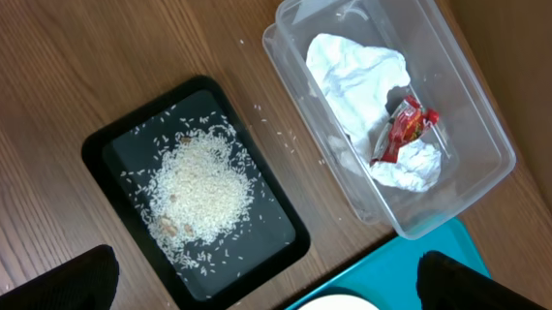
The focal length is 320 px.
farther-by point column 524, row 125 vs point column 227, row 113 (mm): 71
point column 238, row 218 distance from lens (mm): 432
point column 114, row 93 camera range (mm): 406
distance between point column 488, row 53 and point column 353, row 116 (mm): 261
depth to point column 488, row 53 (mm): 498
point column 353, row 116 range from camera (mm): 435
